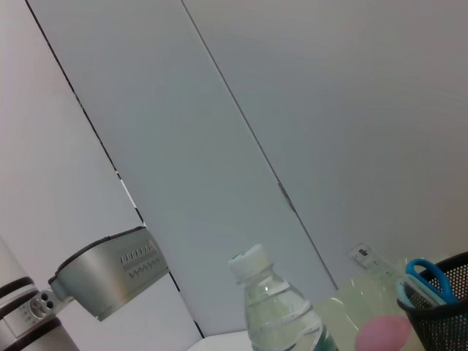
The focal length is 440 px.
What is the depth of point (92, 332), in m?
0.81
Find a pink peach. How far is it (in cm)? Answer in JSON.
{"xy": [382, 333], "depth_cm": 40.3}
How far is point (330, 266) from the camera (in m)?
0.63
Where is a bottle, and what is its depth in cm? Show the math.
Position in the image: (277, 308)
Edge pixels: (247, 328), (302, 293)
Size in the image = sqrt((302 - 247)**2 + (328 - 293)**2) = 65 px
Real size ~ 5.2 cm
Distance = focal length * real size / size in the image = 440 * 5.2 / 65 = 35.2 cm
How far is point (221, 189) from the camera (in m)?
0.73
